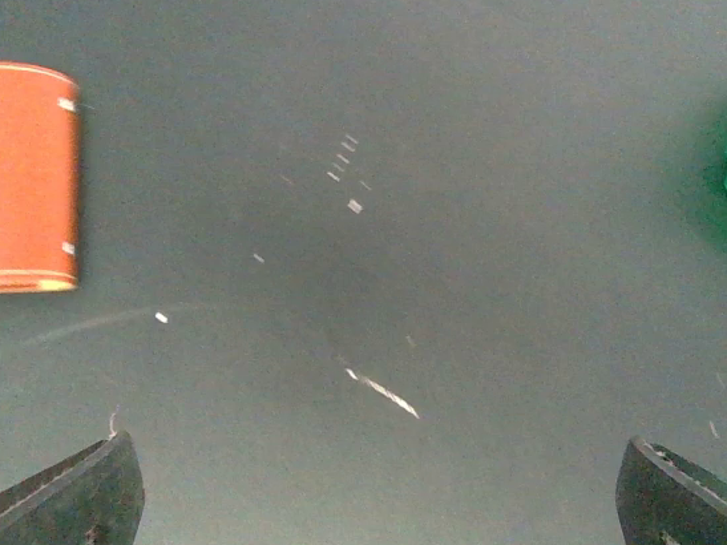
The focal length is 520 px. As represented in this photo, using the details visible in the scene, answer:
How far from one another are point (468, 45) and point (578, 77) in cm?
8.5

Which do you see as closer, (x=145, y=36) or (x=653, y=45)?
(x=145, y=36)

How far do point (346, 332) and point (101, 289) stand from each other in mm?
119

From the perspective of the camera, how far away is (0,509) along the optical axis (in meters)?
0.07

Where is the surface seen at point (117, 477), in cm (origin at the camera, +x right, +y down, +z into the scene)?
(-4.1, 3.5, 8.7)

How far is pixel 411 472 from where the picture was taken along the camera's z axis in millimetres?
257

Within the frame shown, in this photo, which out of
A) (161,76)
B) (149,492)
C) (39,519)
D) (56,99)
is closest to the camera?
(39,519)

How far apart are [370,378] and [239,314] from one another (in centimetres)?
7.3

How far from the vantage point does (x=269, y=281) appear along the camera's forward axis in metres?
0.27

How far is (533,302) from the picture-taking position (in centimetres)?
30.4

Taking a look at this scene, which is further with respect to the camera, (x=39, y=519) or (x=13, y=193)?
(x=13, y=193)

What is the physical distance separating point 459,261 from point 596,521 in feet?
0.53

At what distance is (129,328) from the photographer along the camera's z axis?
9.63 inches

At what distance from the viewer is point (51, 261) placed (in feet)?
0.76

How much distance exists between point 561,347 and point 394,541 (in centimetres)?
14.3

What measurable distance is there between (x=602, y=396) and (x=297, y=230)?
199 millimetres

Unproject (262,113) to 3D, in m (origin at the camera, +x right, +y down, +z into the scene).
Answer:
(-0.056, -0.089, 0.296)

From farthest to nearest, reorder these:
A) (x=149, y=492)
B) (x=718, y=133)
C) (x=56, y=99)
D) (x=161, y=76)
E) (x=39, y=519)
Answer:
(x=718, y=133) → (x=161, y=76) → (x=56, y=99) → (x=149, y=492) → (x=39, y=519)

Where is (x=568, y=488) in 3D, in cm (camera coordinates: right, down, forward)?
(11.1, 11.7, 27.5)

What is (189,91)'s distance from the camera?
11.36 inches

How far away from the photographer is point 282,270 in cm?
27.1

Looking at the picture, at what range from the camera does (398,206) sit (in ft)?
0.98

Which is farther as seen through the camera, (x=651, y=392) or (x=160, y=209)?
(x=651, y=392)
